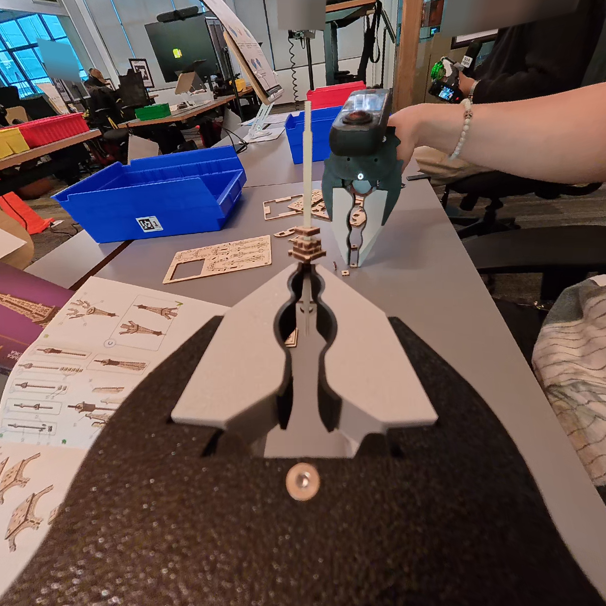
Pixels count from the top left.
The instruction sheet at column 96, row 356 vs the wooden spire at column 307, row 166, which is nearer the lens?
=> wooden spire
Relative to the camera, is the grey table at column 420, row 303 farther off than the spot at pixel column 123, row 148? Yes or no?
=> No.
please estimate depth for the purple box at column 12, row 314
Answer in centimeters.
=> 26.1
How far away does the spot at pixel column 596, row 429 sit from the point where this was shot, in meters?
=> 0.190
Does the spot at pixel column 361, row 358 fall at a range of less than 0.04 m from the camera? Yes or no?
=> No.
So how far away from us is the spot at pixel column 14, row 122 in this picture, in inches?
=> 68.4
